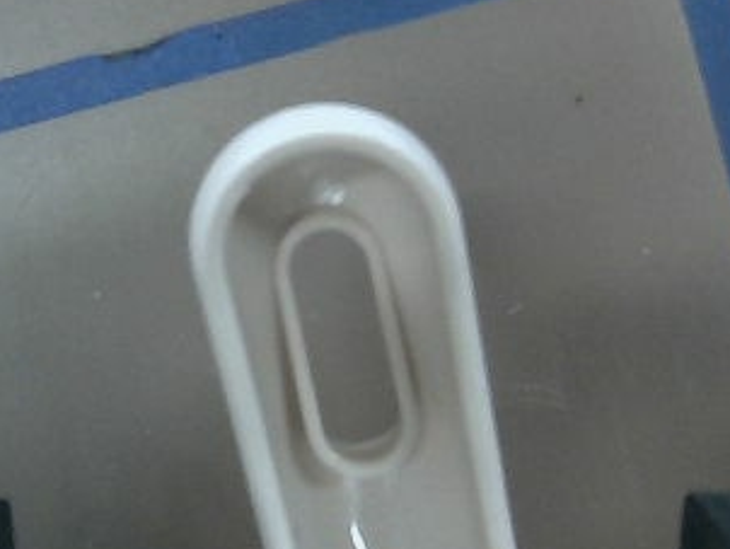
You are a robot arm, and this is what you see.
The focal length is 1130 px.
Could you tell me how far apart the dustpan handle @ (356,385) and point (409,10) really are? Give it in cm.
7.5 centimetres or so.

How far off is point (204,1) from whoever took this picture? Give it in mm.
Looks like 221 millimetres.

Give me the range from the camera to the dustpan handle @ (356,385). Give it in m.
0.226 metres from the camera.

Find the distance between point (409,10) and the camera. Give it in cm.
The camera is 22.3 centimetres from point (409,10).

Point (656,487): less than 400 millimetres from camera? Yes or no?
Yes

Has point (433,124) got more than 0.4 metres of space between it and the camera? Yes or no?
No

